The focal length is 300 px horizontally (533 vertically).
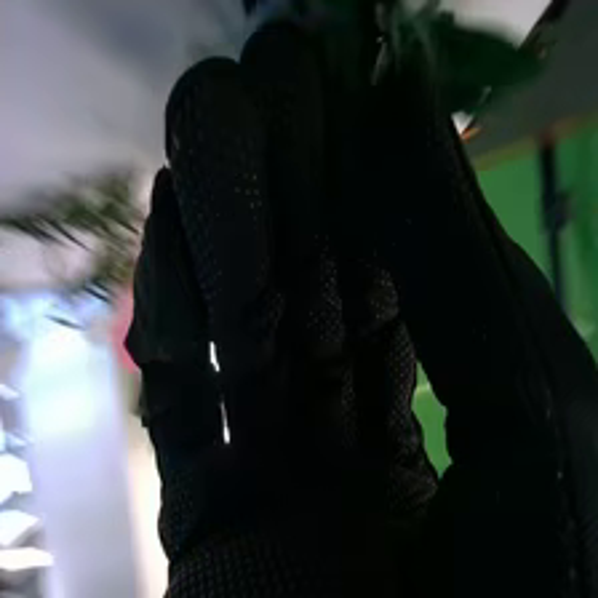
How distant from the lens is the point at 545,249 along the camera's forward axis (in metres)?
0.45

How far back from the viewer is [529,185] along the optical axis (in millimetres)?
448

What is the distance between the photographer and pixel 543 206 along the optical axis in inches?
17.58

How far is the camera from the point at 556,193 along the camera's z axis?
0.44m

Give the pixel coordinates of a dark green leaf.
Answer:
[473,60]
